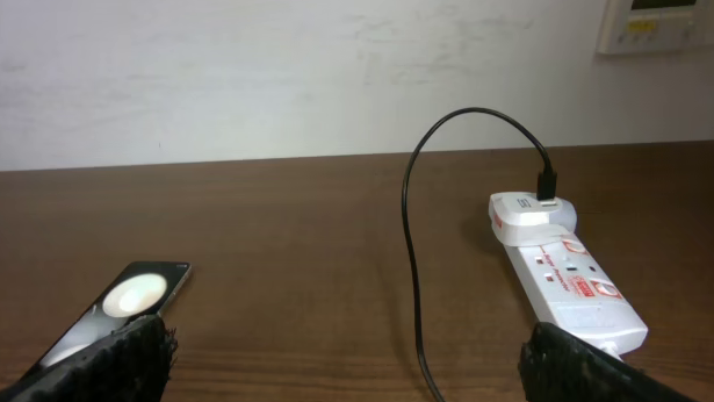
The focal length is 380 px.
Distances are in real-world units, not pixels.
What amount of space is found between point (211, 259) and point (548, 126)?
0.533 metres

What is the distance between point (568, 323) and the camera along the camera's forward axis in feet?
0.905

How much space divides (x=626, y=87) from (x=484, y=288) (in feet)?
1.445

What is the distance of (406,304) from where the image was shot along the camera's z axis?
13.17 inches

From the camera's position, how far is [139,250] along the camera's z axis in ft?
1.408

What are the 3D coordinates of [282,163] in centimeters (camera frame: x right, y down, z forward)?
(-12.3, -6.2, 62.1)

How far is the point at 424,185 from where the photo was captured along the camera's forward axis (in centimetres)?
52.8

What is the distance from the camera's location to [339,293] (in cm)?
35.2

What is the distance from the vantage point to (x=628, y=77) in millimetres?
559

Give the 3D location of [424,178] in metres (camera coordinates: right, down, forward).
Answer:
(0.097, -0.033, 0.546)

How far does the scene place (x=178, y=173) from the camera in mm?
609

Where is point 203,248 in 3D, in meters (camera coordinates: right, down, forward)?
(-0.175, 0.054, 0.426)

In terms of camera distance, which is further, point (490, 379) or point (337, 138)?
point (337, 138)

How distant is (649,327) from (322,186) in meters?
0.391

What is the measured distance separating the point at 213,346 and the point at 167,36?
46.4cm

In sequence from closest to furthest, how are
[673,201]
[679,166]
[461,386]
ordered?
[461,386], [673,201], [679,166]

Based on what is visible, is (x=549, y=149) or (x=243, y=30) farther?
(x=549, y=149)

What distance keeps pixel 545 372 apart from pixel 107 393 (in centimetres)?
9.3

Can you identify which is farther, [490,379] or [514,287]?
[514,287]

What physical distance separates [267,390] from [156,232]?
0.282 m

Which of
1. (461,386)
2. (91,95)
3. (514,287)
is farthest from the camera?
(91,95)

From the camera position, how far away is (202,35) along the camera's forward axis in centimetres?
54.5

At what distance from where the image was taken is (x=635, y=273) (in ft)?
1.161
